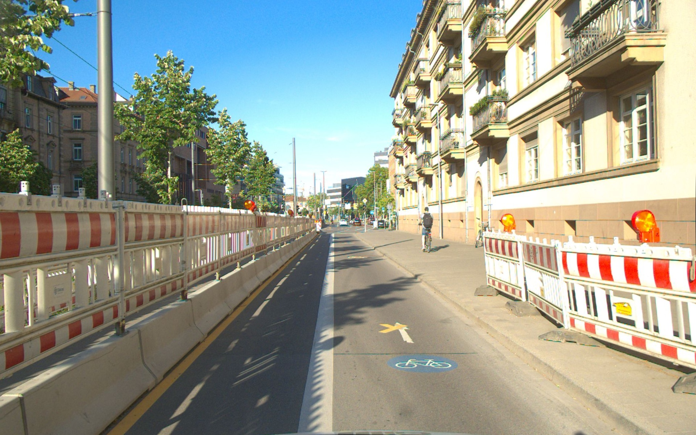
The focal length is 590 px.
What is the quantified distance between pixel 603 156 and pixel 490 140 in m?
10.5

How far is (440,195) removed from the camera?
3716 cm

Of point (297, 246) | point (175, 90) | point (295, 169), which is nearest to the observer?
point (175, 90)

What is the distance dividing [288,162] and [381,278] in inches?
1996

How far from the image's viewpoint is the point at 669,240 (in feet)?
38.5

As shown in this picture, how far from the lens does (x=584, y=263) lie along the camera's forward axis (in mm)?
6504

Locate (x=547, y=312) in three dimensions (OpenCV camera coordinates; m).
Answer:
(2.72, 1.32, 8.23)

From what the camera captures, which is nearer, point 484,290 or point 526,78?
point 484,290

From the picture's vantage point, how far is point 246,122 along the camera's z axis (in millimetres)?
27353

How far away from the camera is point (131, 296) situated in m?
5.12

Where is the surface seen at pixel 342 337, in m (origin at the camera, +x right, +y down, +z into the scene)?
(-0.14, 1.46, 7.23)

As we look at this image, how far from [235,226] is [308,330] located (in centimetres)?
366

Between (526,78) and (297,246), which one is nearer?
(526,78)

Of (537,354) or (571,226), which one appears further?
(571,226)

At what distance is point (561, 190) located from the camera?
689 inches

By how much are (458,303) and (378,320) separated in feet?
6.94

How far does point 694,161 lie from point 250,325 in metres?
8.58

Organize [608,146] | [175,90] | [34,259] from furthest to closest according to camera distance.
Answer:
[175,90] → [608,146] → [34,259]

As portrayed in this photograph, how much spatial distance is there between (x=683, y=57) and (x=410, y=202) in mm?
44344

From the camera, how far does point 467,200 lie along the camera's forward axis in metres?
30.0

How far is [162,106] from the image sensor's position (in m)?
16.7

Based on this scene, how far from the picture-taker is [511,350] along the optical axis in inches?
263

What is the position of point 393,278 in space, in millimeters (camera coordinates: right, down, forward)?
(973, 1491, 14135)
